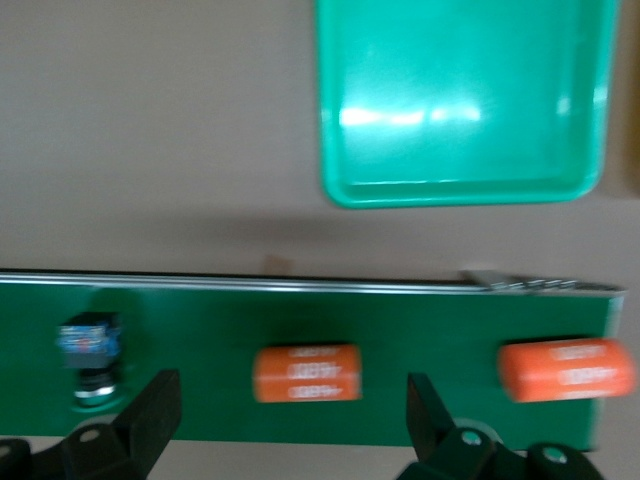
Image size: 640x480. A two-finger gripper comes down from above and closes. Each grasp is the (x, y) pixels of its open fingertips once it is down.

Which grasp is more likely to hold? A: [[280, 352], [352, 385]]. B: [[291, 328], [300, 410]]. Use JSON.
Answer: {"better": "B", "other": "too_narrow"}

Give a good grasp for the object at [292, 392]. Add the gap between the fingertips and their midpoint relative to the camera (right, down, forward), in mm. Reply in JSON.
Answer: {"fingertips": [[303, 333], [317, 404]], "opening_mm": 68, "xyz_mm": [-10, 112, 337]}

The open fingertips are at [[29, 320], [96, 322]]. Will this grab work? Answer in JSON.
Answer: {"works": false, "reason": "finger_hits_object"}

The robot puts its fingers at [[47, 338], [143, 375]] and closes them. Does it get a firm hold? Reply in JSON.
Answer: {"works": true}

